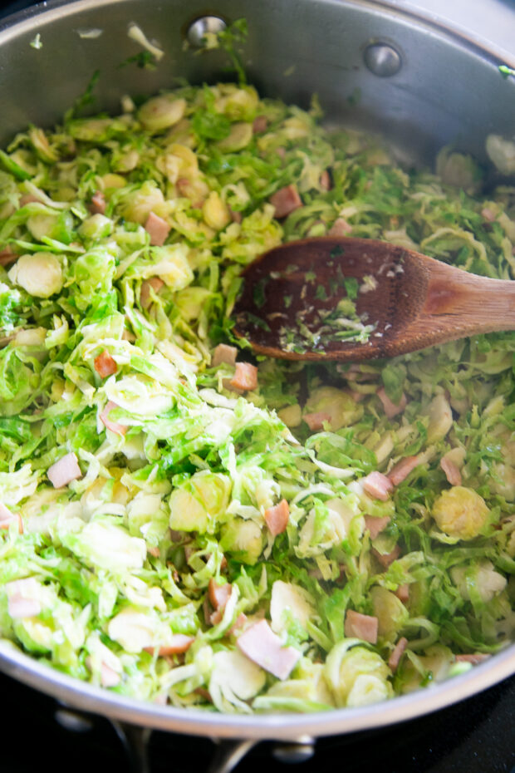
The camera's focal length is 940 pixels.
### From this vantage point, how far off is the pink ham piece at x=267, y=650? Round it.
0.40 metres

